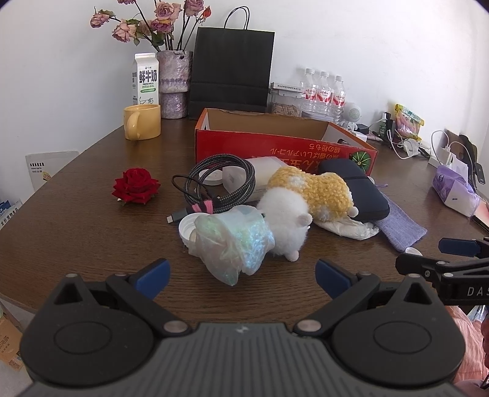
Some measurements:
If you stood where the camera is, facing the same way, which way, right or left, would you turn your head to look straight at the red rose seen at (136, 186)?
left
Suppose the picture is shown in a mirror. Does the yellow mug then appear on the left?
no
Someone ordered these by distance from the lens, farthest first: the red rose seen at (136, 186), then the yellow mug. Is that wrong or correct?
wrong
